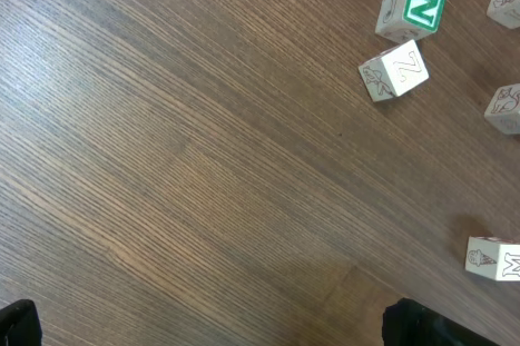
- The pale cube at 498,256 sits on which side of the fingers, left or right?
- Right
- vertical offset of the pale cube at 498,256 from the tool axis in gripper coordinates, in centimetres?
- Down: 9.9 centimetres
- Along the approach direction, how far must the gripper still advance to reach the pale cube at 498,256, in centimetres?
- ~16.2 centimetres
